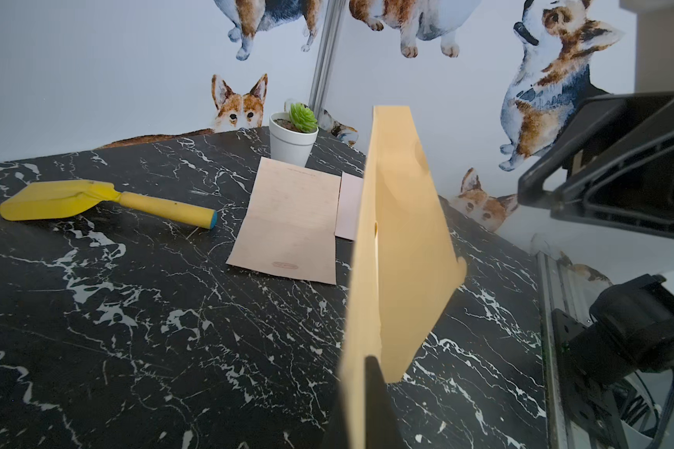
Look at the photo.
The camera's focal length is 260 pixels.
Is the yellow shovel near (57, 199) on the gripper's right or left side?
I'm going with left.

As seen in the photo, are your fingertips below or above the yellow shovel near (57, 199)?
In the photo, the fingertips are below the yellow shovel near (57, 199).

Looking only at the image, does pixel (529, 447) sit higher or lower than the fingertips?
In the image, pixel (529, 447) appears lower than the fingertips.

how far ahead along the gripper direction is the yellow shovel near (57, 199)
8 in ahead.

